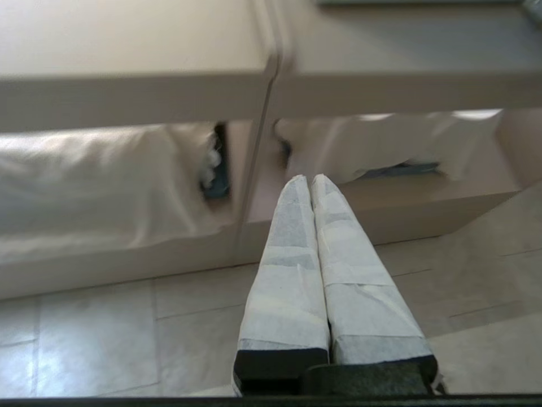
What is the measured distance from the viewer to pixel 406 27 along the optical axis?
50.8cm

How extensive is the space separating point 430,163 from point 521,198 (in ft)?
2.841

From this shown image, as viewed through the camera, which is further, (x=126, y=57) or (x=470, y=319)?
(x=470, y=319)

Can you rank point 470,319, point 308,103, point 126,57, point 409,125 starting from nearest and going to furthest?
1. point 126,57
2. point 308,103
3. point 409,125
4. point 470,319

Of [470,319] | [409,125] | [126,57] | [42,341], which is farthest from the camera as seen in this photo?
[470,319]

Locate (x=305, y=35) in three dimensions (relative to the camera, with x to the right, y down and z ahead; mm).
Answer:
(44, -212, 469)

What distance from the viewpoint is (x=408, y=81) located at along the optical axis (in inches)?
19.48

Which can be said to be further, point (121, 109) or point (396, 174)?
point (396, 174)

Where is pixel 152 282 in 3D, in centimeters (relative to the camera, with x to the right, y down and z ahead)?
(-37.7, 25.2, 117.8)

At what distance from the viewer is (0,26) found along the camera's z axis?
397 mm

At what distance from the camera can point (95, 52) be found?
0.401 meters

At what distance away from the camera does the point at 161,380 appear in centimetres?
108.3

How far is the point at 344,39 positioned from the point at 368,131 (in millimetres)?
358

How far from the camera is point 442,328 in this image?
4.322 feet

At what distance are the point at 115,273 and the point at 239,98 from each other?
766mm

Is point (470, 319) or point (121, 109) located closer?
point (121, 109)

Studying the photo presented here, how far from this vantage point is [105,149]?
709 millimetres

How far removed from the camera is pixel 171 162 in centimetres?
74.7

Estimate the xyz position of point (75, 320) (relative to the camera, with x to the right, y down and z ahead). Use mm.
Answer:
(-577, 347, 1098)

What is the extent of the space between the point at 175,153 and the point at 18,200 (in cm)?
32.3

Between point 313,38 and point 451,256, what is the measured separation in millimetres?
1220

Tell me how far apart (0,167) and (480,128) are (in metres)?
0.992

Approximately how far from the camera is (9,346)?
41.22 inches
